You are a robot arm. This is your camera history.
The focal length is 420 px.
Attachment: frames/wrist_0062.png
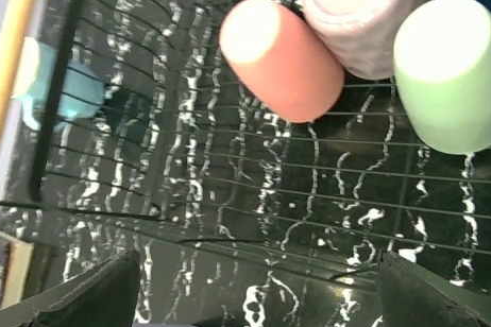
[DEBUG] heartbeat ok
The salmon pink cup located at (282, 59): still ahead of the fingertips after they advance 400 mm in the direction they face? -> Nope.
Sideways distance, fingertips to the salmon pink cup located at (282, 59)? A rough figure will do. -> 20 mm to the right.
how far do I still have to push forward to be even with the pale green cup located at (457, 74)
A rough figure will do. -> ~113 mm.
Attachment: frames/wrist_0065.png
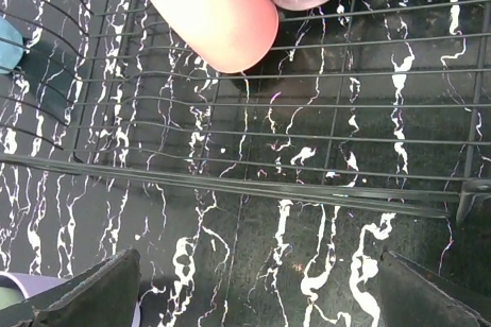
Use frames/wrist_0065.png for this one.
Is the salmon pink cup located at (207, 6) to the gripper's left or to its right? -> Left.
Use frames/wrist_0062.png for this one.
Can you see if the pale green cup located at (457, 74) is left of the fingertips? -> Nope.
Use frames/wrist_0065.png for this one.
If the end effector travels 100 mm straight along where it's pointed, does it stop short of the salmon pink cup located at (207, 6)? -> Yep.
